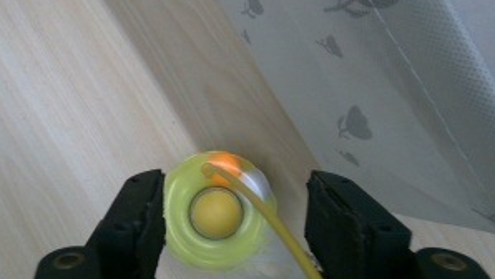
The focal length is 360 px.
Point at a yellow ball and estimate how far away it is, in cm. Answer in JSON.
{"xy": [215, 208], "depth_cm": 24.3}
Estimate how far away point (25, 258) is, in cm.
31.1
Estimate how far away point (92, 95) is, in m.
0.305
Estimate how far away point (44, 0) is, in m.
0.304
